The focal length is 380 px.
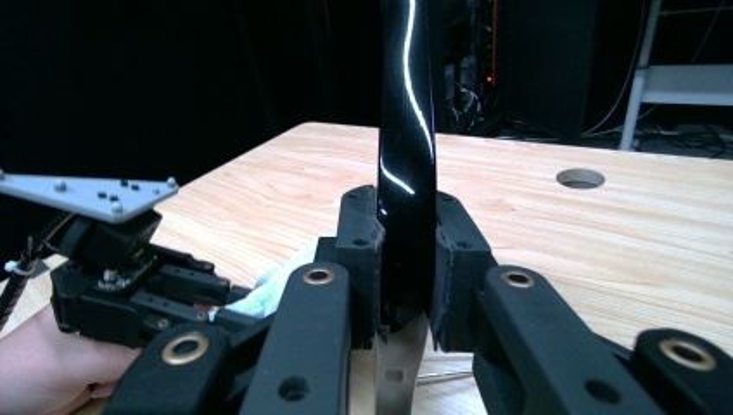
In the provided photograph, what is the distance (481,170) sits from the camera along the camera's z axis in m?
0.488

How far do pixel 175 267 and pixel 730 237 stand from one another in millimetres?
449

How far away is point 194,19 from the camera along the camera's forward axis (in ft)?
3.708

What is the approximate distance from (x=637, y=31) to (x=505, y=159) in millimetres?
1617

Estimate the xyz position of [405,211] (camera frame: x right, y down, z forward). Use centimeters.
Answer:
(0.9, 0.1, 8.8)

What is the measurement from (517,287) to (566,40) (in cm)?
179.7

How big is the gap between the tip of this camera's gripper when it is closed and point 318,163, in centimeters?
50.6

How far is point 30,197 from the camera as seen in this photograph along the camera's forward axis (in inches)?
7.75

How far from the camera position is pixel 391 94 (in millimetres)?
90

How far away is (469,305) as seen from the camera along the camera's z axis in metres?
0.079

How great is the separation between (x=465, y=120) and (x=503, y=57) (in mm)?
389

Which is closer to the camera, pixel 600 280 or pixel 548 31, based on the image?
pixel 600 280

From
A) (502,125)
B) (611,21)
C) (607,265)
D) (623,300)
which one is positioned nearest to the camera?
(623,300)

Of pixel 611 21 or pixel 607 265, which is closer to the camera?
pixel 607 265

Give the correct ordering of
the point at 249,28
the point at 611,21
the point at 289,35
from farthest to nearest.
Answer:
the point at 611,21 → the point at 289,35 → the point at 249,28

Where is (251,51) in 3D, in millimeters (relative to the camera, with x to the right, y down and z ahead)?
(-399, -545, 1306)

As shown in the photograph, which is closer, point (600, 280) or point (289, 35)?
point (600, 280)

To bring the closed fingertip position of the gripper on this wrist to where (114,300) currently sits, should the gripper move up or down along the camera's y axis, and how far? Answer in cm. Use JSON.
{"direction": "down", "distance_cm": 4.8}

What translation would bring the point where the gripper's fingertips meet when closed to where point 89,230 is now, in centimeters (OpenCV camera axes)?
(-16.8, 0.7, 10.2)

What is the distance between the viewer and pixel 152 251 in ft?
0.880

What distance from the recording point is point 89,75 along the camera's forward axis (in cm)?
93.7

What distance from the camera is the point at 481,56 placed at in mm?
1969

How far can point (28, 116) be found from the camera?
0.858m

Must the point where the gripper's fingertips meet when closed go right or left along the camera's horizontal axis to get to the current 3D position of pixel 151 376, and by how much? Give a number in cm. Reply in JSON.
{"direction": "left", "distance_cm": 3.7}

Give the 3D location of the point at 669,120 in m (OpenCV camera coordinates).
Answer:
(1.445, -0.413, 1.771)

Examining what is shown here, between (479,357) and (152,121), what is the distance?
48.21 inches

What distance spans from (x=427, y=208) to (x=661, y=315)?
27.5cm
